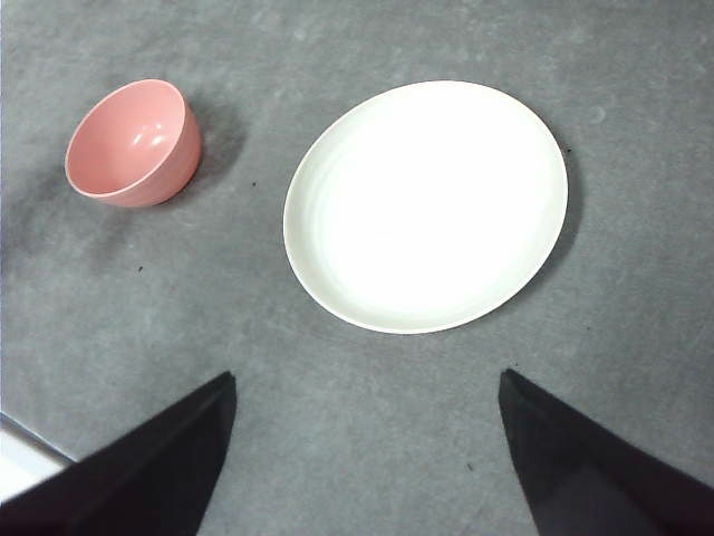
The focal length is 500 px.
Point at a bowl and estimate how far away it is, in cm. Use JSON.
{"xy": [135, 147], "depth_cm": 48.2}
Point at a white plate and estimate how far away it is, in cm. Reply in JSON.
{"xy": [425, 203], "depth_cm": 37.3}
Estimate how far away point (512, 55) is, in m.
0.412
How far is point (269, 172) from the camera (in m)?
0.440
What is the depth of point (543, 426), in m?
0.095
